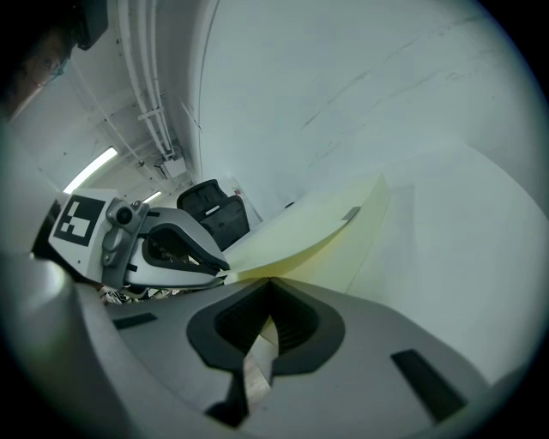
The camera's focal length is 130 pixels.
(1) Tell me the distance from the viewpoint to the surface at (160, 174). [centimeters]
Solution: 317.5
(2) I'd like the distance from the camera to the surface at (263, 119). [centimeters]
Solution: 66.2
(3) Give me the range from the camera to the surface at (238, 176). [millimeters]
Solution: 1405
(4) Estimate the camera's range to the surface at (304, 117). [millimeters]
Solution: 492
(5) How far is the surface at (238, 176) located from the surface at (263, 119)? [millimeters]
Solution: 832
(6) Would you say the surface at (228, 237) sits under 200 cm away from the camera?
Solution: yes
